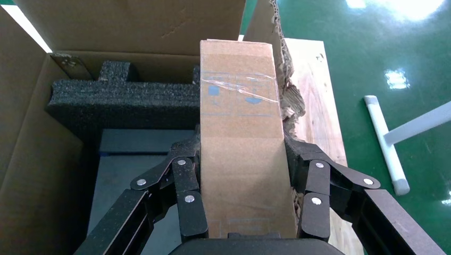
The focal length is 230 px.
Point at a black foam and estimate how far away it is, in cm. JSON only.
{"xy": [111, 103], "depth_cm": 33.7}
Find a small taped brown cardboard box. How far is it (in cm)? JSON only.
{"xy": [244, 187], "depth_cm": 13.4}
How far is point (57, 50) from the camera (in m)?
0.349
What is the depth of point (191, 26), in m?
0.335
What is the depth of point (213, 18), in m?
0.326
